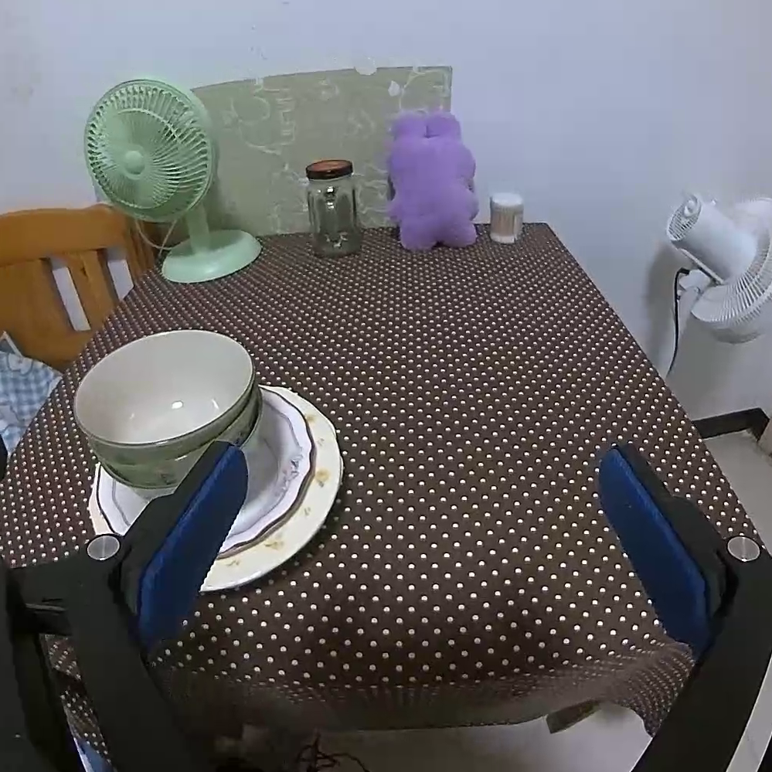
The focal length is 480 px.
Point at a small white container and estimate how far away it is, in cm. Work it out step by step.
Pixel: (504, 204)
Endpoints: (505, 243), (507, 192)
Apparent span = sqrt((507 - 505)^2 + (243 - 192)^2) = 51 px
Real span: about 8.3 cm
Distance = focal length * real span / apparent span = 480 * 8.3 / 51 = 78.1 cm
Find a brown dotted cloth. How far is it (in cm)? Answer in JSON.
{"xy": [465, 584], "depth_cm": 28.8}
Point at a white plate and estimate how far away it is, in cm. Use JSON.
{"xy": [290, 535], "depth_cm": 27.6}
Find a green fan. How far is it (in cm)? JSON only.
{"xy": [152, 155], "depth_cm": 52.7}
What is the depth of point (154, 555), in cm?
6.6
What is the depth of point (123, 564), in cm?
6.2
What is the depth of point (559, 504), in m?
0.342
